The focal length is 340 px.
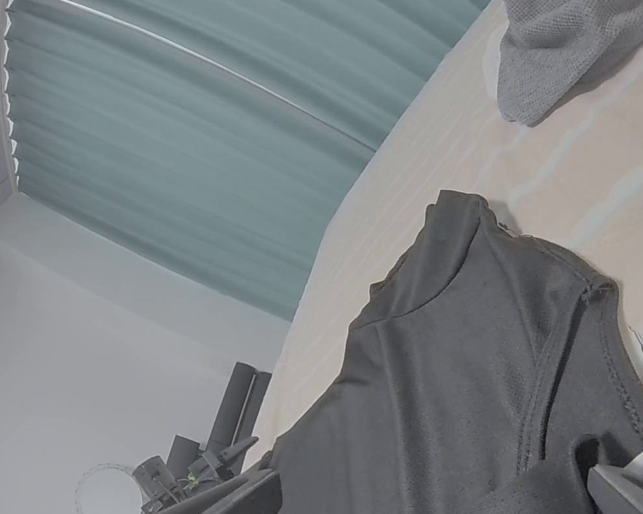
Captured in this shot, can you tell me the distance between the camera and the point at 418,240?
12.68 inches

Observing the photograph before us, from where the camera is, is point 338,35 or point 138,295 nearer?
point 338,35

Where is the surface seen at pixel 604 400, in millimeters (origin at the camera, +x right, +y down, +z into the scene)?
(103, 53, 89)

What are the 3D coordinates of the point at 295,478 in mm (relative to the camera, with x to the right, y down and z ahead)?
(-46, 268, 374)

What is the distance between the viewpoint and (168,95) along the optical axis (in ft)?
5.795

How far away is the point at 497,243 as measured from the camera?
0.663 feet

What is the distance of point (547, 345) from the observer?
0.414 feet

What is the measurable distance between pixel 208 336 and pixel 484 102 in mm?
2567

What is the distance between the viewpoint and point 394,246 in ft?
1.488

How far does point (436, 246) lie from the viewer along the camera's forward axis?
289mm

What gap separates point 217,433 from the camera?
83.91 inches

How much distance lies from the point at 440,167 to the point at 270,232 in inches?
73.74

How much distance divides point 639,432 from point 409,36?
5.168 ft

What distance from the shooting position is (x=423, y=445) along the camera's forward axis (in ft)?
0.604

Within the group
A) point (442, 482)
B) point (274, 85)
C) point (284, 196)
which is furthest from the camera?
point (284, 196)

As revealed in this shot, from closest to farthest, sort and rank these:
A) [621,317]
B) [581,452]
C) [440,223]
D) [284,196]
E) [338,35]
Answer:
[581,452]
[621,317]
[440,223]
[338,35]
[284,196]

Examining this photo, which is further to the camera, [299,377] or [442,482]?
[299,377]

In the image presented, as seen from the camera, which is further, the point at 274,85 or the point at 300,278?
the point at 300,278

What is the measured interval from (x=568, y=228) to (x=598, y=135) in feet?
0.234

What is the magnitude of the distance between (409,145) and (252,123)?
4.072 ft

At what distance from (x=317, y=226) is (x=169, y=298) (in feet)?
4.418

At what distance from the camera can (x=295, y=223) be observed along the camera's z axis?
2.125m

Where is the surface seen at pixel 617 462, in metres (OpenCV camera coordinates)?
(0.096, 0.069, 0.071)
